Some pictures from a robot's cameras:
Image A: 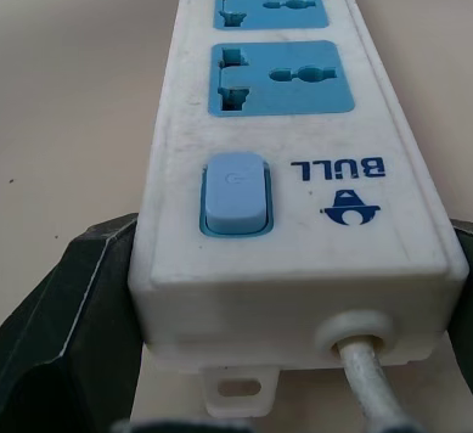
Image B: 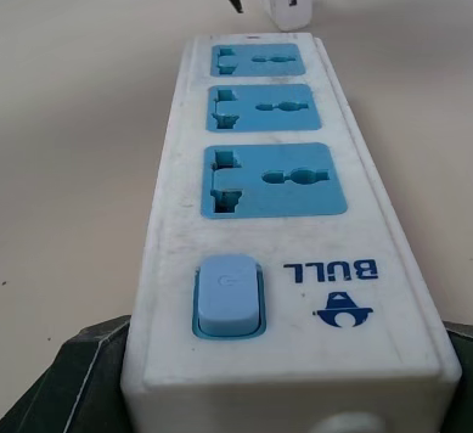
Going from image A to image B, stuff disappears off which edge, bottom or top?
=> Bottom.
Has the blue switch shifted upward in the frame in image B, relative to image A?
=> No.
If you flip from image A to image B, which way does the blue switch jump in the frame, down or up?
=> Down.
